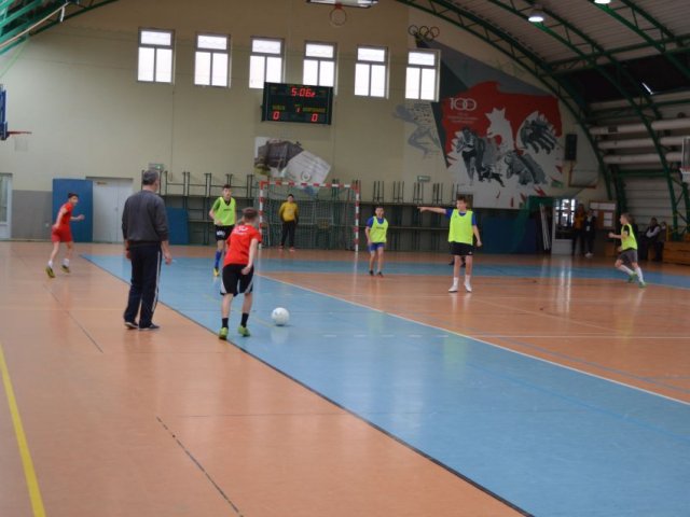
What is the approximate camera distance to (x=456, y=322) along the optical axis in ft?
46.3

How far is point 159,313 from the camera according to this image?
537 inches

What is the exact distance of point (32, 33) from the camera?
1437 inches

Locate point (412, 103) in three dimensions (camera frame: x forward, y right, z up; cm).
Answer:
(4109, 308, 708)

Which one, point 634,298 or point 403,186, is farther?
point 403,186

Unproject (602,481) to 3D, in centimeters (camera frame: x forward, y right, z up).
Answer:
(574, 164, -143)

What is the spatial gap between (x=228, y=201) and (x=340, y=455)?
15722 millimetres

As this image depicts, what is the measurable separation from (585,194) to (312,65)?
581 inches

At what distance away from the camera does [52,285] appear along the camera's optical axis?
56.5 ft

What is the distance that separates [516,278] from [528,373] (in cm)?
1567

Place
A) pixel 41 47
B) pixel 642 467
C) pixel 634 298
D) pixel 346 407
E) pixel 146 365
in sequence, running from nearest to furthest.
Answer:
pixel 642 467 → pixel 346 407 → pixel 146 365 → pixel 634 298 → pixel 41 47

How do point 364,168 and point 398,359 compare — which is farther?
point 364,168

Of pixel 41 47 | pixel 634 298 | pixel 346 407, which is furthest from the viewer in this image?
pixel 41 47

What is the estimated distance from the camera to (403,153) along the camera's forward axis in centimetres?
4125

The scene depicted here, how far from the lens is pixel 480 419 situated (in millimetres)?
7395

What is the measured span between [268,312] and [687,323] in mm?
7099

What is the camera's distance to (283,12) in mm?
39219

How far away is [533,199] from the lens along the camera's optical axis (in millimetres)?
42969

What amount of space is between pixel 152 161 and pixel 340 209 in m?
8.41

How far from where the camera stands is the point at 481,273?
89.0 feet

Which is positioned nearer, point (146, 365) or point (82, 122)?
point (146, 365)

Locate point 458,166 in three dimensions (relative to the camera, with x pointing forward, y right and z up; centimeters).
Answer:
(4188, 530, 430)

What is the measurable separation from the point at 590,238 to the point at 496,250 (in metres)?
4.42
